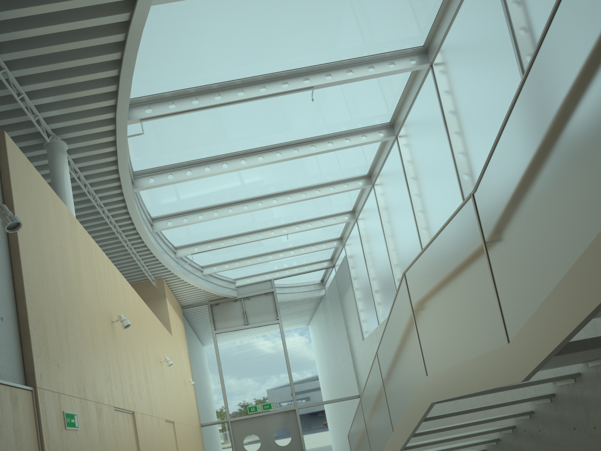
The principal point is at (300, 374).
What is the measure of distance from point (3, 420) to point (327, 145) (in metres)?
7.05

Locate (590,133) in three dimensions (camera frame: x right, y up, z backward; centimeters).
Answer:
(124, 103, -213)

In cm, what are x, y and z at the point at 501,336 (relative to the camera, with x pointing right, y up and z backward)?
(127, 24, -316)

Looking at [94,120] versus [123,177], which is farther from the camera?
[123,177]

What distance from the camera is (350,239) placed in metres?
12.8

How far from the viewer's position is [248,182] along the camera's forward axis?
922cm

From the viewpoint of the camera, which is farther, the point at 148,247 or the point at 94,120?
the point at 148,247

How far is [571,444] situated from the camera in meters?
5.16

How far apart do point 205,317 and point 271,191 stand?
572cm

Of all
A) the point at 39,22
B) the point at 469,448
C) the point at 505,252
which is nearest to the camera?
the point at 505,252

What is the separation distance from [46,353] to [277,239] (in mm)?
9191

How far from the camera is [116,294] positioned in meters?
6.72

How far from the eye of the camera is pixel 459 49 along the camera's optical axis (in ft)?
19.7

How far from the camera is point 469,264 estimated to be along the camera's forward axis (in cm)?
341

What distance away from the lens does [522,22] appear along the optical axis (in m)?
4.82

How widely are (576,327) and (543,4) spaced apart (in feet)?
12.6

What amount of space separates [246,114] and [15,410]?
18.5 ft

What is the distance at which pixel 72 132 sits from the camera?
586 cm

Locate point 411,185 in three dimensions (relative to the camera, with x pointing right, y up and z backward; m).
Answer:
(1.83, 3.11, -8.21)

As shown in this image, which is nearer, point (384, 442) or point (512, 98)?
point (512, 98)

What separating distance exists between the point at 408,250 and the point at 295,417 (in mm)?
7001

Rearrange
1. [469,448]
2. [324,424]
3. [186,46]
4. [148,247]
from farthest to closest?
1. [324,424]
2. [148,247]
3. [469,448]
4. [186,46]

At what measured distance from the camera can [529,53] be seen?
4795 millimetres
